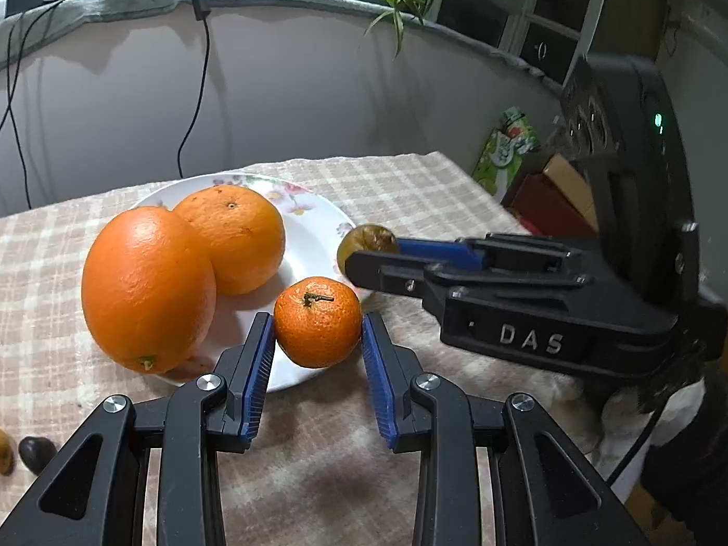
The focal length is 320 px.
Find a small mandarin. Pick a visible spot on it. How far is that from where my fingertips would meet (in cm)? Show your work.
Where the fingertips would meet: pixel (318, 323), depth ≈ 13.1 cm
Small mandarin: pixel (317, 321), depth ≈ 11.1 cm
Ahead = object depth − fingertip depth = 11.1 − 13.1 = -2.0 cm
Right of the fingertips ≈ 0.0 cm
Down from the fingertips ≈ -0.6 cm
Distance = √(ahead² + right² + down²) = √((-2.0)² + 0.0² + (-0.6)²) = 2.1 cm
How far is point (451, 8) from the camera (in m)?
1.16
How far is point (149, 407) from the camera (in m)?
0.07
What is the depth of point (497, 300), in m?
0.08
